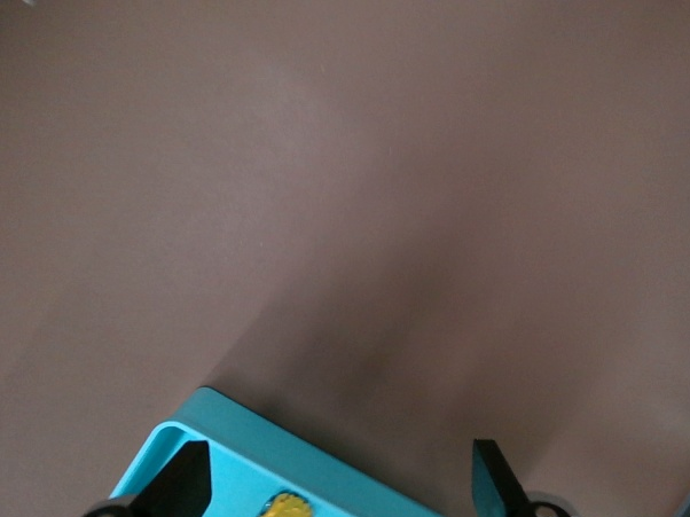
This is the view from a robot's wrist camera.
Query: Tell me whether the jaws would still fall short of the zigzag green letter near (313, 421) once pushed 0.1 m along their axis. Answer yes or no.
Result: Not in this picture
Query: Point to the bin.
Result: (344, 480)
